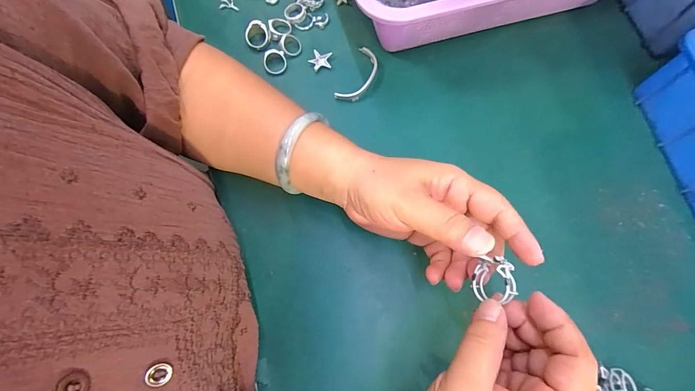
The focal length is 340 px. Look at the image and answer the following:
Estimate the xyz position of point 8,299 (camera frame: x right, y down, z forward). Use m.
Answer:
(-0.137, 0.042, 0.137)

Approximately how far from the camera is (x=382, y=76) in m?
0.348

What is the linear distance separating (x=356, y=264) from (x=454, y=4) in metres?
0.229

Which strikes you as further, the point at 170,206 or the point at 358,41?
the point at 358,41

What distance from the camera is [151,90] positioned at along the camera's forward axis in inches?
9.06

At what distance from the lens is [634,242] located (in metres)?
0.297

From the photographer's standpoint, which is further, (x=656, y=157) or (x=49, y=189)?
(x=656, y=157)

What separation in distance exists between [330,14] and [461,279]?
0.309 meters

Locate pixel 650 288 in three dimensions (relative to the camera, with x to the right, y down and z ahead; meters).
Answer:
(0.256, 0.078, 0.285)

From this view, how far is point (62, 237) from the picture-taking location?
6.02 inches

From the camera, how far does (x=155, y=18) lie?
236 mm

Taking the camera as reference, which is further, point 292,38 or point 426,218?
point 292,38

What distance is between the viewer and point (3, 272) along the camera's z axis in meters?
0.136

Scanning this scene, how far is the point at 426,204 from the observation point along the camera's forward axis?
0.677 feet

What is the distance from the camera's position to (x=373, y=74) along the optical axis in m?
0.345

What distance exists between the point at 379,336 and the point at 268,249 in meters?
0.120

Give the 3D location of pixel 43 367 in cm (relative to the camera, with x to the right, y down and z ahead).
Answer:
(-12.9, 7.3, 14.3)

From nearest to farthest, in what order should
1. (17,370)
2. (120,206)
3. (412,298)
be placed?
(17,370) → (120,206) → (412,298)

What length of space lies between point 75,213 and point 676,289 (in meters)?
0.430

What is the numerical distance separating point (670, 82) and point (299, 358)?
0.401 meters

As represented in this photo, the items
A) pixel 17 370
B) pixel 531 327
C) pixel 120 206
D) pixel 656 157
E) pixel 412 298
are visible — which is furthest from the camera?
pixel 656 157

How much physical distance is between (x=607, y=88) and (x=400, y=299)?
0.302m

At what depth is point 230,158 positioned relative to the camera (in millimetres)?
279
